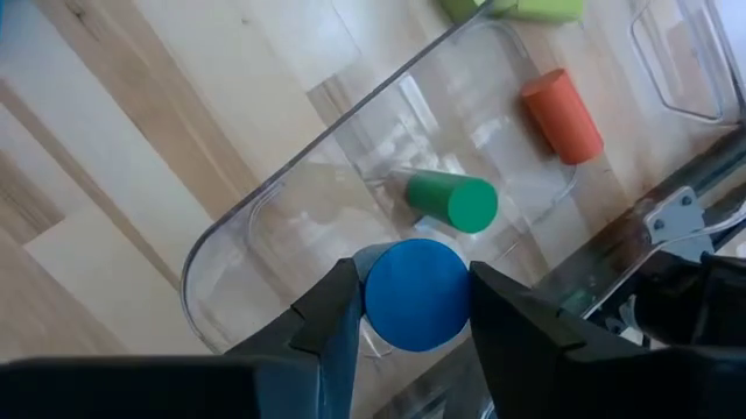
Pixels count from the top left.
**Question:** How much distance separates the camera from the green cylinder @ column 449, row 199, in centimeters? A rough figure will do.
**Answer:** 20 centimeters.

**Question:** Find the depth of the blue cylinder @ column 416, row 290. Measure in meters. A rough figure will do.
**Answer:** 0.10 meters.

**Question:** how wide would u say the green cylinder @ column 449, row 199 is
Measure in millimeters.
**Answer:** 29 millimeters.

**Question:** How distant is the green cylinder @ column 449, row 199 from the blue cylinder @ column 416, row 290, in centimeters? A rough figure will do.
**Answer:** 11 centimeters.

